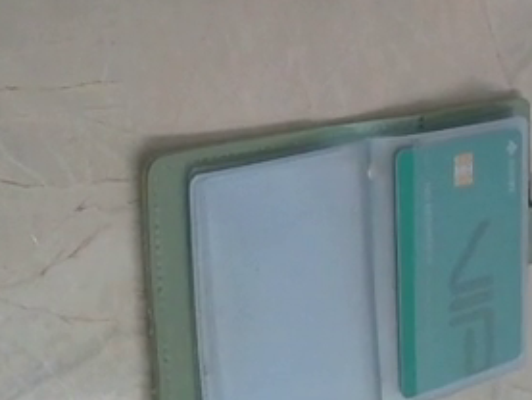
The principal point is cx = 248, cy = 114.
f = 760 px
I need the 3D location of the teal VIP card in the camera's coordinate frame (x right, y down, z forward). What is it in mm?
(71, 24, 251)
